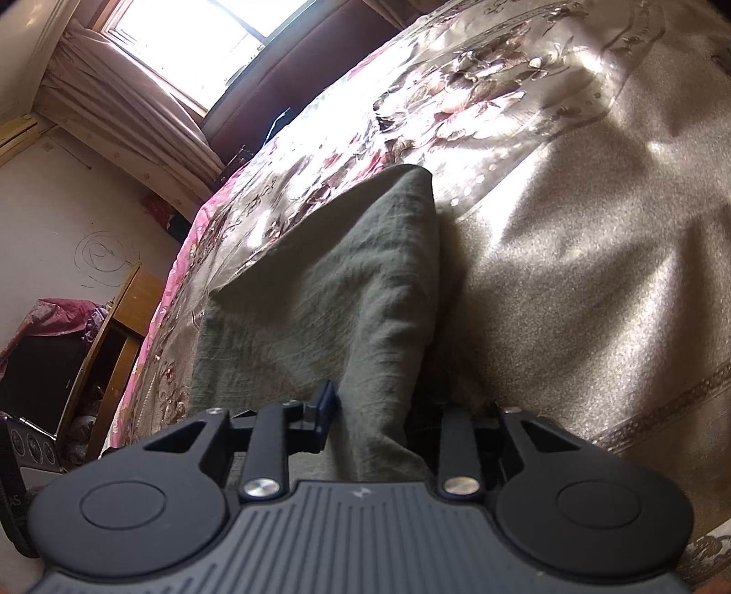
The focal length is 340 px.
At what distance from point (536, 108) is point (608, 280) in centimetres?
14.7

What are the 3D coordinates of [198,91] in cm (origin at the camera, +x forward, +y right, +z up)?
(193.4, -119.4, 160.0)

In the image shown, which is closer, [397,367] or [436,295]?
[397,367]

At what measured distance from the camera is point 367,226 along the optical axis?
0.175 m

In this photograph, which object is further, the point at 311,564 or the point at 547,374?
the point at 547,374

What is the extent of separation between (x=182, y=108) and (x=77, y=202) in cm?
96.6

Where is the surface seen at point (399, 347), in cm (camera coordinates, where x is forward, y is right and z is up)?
(11.7, 1.3, -1.3)

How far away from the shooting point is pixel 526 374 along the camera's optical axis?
0.107 meters

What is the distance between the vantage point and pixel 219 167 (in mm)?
1967

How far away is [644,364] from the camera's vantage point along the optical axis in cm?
7.4

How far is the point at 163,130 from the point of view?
5.830 feet

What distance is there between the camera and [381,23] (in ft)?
4.658

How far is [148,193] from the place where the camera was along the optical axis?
2138 millimetres

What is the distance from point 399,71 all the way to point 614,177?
0.485 meters

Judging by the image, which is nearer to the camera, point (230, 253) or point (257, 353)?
point (257, 353)

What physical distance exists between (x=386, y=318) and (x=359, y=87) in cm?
65.9

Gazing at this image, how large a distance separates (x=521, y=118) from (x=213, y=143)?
230.5 cm

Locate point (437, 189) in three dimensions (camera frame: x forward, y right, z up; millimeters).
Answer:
(201, 48, 74)

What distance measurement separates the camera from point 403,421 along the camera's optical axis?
9.9 cm

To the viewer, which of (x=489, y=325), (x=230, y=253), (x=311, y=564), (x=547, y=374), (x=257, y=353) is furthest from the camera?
(x=230, y=253)

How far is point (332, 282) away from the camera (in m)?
0.182

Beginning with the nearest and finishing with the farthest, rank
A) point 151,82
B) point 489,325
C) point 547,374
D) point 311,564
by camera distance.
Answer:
point 311,564 → point 547,374 → point 489,325 → point 151,82

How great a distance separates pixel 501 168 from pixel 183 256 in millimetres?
1156
